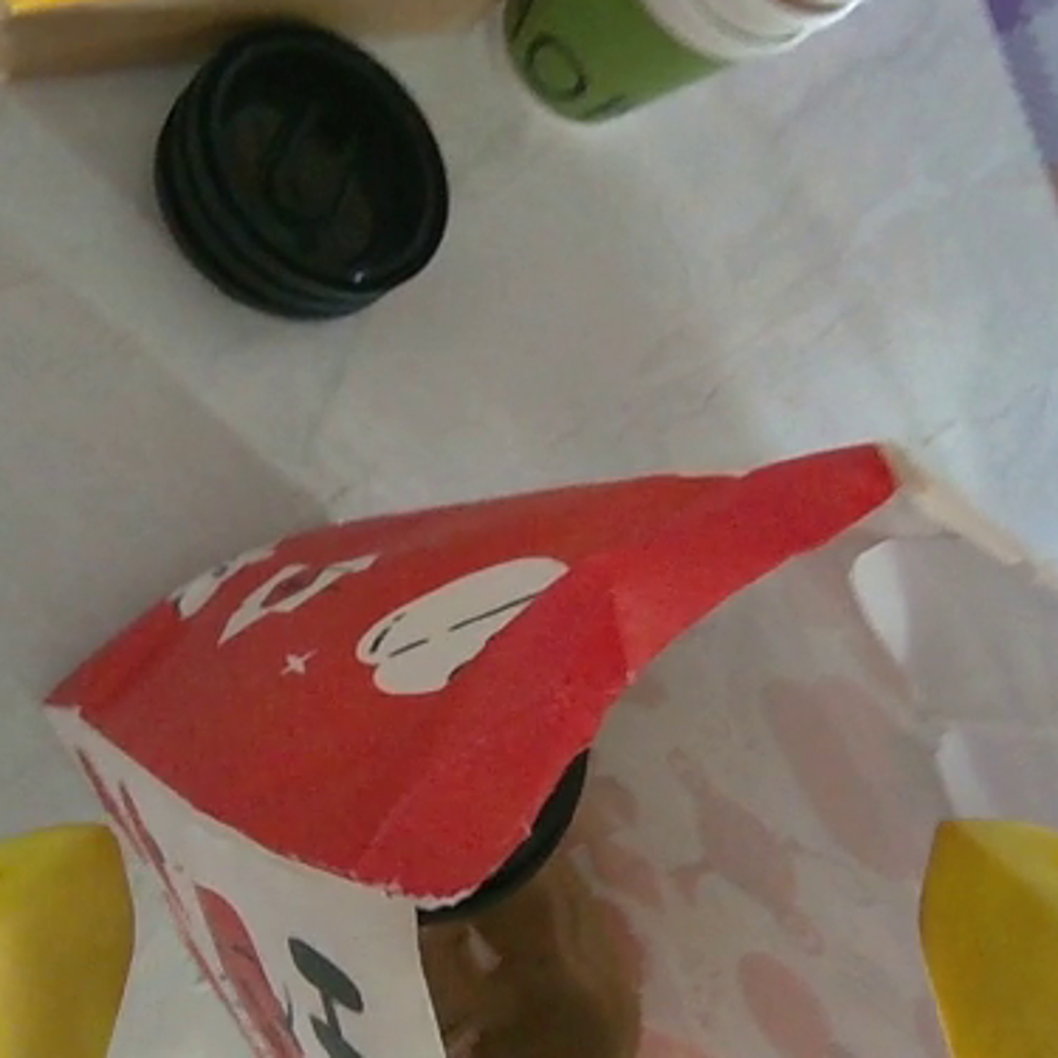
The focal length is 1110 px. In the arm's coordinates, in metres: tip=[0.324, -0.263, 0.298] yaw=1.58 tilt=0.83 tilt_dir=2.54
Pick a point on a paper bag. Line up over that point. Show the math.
Paper bag: pixel (294, 686)
Where the gripper would land: (360, 838)
Error right in the image ≈ 0.019 m (as if seen from straight overhead; perspective puts the point's pixel left of the landing spot)
Error up in the image ≈ 0.017 m
Image right, in the arm's axes = (cos(yaw), sin(yaw)) = (cos(1.58), sin(1.58)) = (-0.009, 1.000)
Image up, in the arm's axes = (-sin(yaw), cos(yaw)) = (-1.000, -0.009)
Move = error right × image right + error up × image up = 0.019 × (-0.009, 1.000) + 0.017 × (-1.000, -0.009) = (-0.017, 0.019) m
New position = tip + move = (0.324, -0.263) + (-0.017, 0.019) = (0.307, -0.244) m
Length of the move = √((-0.017)² + 0.019²) = 0.025 m
Lined up before the move (within 0.02 m)? 0.025 ≥ 0.02, so no
